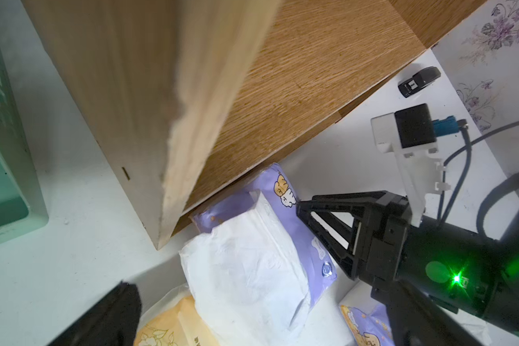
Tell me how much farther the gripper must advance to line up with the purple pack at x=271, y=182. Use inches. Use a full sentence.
Along the gripper's pointing direction, the purple pack at x=271, y=182 lies ahead of the fingertips by 6.6 in.
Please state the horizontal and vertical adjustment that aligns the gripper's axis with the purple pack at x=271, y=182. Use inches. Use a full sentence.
The in-plane displacement from the gripper axis to the purple pack at x=271, y=182 amounts to 0.2 in to the right and 2.8 in down.
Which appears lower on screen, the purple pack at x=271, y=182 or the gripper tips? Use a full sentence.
The gripper tips are lower in the frame.
